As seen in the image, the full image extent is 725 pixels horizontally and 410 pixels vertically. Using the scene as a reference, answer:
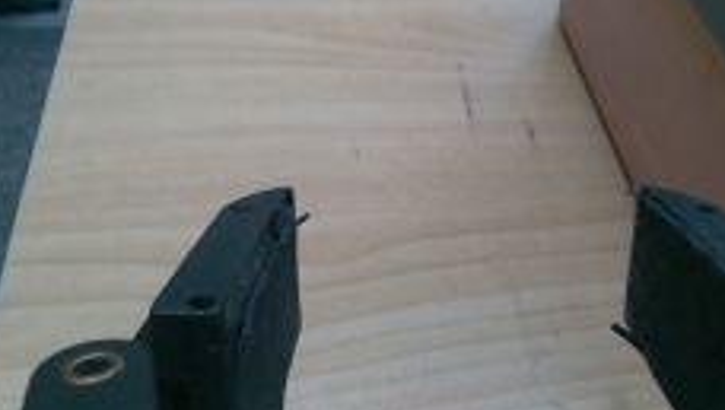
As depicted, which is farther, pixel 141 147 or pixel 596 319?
pixel 141 147

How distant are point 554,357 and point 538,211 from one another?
2.06 inches

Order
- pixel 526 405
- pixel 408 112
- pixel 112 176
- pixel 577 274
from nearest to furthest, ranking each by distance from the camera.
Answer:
pixel 526 405, pixel 577 274, pixel 112 176, pixel 408 112

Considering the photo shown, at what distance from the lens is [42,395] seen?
63 mm

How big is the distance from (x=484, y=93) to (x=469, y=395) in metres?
0.12

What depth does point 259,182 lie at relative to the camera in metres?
0.23

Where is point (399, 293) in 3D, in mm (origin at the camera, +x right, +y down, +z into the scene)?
(11, 26, 203)

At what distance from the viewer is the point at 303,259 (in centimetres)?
21.0

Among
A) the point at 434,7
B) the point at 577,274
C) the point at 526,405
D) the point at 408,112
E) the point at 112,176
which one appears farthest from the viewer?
the point at 434,7

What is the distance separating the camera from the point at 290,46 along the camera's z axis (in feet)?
0.89

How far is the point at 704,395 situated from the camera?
0.08m

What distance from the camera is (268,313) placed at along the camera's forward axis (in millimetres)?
84

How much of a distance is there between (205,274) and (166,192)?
15.5 cm

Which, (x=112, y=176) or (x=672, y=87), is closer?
(x=672, y=87)

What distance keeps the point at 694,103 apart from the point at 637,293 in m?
0.11

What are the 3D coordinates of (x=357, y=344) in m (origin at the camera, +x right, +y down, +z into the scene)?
(-0.001, 0.039, 0.192)

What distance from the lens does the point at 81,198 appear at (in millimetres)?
223

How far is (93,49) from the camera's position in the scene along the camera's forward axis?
26.8 cm

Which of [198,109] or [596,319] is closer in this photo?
[596,319]

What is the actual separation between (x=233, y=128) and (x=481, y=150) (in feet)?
0.29

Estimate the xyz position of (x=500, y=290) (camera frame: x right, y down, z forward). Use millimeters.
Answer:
(41, 26, 205)

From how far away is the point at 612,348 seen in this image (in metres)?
0.19

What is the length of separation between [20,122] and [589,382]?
104.3 cm
